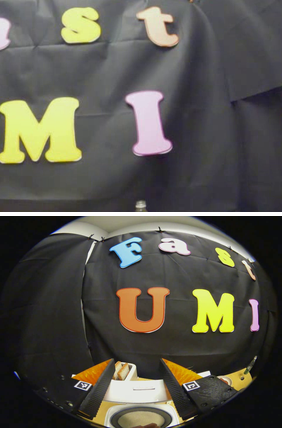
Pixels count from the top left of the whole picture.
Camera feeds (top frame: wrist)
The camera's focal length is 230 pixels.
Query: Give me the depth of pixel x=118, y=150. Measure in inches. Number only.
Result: 36.2
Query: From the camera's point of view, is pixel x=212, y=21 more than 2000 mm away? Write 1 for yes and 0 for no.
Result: 0
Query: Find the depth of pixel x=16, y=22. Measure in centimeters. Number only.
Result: 104.6
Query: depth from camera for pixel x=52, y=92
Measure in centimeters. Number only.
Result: 96.0
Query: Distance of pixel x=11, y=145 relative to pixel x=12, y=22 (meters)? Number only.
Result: 0.781
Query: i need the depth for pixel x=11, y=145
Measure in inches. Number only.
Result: 32.9
